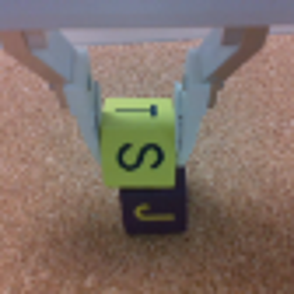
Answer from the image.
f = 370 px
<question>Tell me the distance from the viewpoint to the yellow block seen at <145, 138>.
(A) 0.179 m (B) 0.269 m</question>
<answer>A</answer>
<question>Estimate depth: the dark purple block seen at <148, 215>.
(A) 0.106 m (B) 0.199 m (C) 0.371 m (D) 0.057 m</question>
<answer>B</answer>
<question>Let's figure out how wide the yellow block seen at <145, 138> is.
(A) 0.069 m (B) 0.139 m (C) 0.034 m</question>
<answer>C</answer>
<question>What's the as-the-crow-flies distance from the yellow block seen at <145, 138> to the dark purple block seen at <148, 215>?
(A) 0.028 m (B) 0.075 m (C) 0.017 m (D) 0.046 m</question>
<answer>D</answer>
